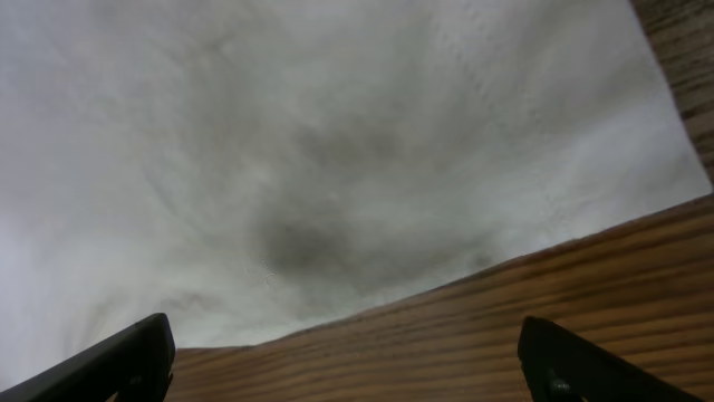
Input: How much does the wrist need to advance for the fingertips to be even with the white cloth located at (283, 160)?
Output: about 1.9 centimetres
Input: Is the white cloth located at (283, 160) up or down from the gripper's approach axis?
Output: up
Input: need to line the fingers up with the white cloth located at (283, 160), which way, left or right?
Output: left
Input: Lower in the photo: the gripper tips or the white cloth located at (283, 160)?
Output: the gripper tips
